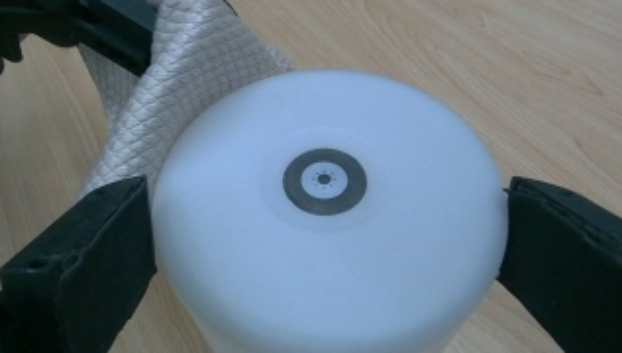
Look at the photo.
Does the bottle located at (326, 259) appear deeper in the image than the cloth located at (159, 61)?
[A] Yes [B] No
B
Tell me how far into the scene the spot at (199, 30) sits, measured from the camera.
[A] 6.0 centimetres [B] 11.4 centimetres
B
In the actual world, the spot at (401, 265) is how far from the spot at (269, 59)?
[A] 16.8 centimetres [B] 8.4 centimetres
B
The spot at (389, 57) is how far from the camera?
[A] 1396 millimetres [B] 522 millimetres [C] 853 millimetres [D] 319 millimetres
D
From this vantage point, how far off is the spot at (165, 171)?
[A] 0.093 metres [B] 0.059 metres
A
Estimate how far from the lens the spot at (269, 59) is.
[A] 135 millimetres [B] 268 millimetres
A
